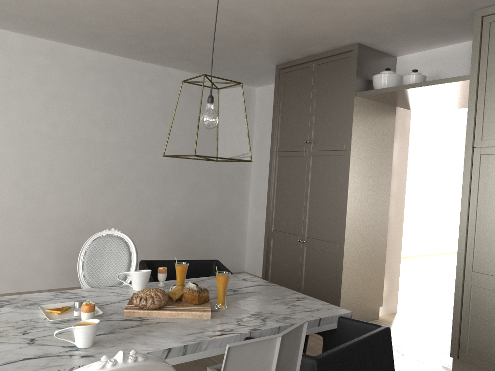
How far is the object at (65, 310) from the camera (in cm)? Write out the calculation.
Edges: (45, 309), (80, 311)
True size: about 14.6 cm
Size in pixels = sqrt((80 - 45)^2 + (311 - 309)^2) = 35 px
Focal length: about 430 px
Depth = focal length * true size / size in pixels = 430 * 14.6 / 35 = 179.4 cm
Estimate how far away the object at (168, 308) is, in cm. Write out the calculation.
Edges: (126, 305), (211, 311)
True size: about 38.2 cm
Size in pixels = sqrt((211 - 126)^2 + (311 - 305)^2) = 85 px
Depth = focal length * true size / size in pixels = 430 * 38.2 / 85 = 193.2 cm
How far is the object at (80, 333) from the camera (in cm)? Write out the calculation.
Edges: (54, 335), (98, 325)
True size: about 15.3 cm
Size in pixels = sqrt((98 - 54)^2 + (335 - 325)^2) = 45 px
Depth = focal length * true size / size in pixels = 430 * 15.3 / 45 = 146.2 cm
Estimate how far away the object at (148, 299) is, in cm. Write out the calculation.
Edges: (132, 298), (168, 298)
True size: about 15.4 cm
Size in pixels = 168 - 132 = 36 px
Depth = focal length * true size / size in pixels = 430 * 15.4 / 36 = 183.9 cm
